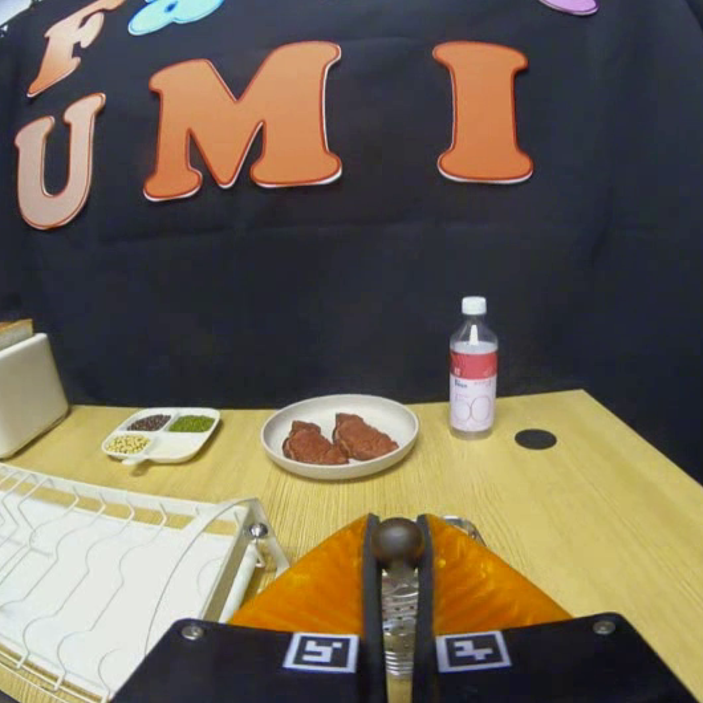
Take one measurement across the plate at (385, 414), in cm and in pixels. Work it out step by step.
Actual size: about 18.8 cm
Edge pixels: (261, 437), (415, 437)
Size in the image = 415 - 261 = 154 px
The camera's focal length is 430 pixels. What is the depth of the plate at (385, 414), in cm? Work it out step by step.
Depth = focal length * actual size / size in the image = 430 * 18.8 / 154 = 52.5 cm
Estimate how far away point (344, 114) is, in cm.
56.2
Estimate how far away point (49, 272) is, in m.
0.622
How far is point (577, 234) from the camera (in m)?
0.614
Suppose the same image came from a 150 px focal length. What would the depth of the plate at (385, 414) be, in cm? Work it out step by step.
Depth = focal length * actual size / size in the image = 150 * 18.8 / 154 = 18.3 cm
